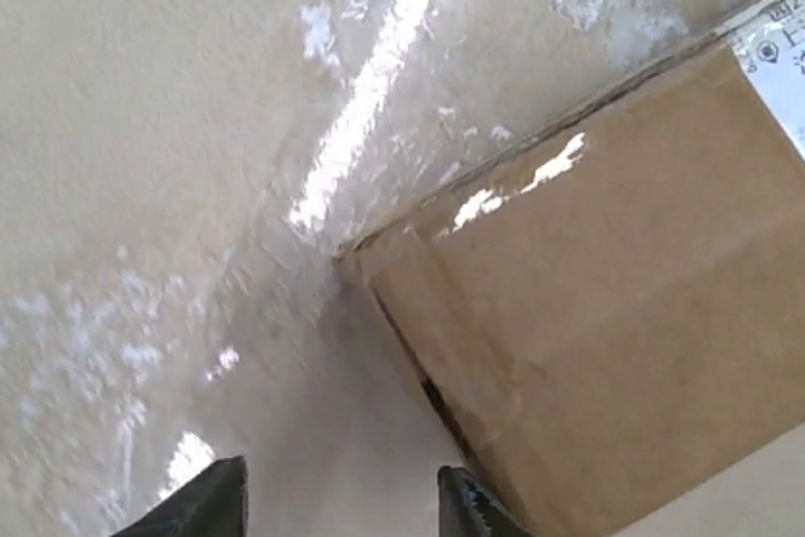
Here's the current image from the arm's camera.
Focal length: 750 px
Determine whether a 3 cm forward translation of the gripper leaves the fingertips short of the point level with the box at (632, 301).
no
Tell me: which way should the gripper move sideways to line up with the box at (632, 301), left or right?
right
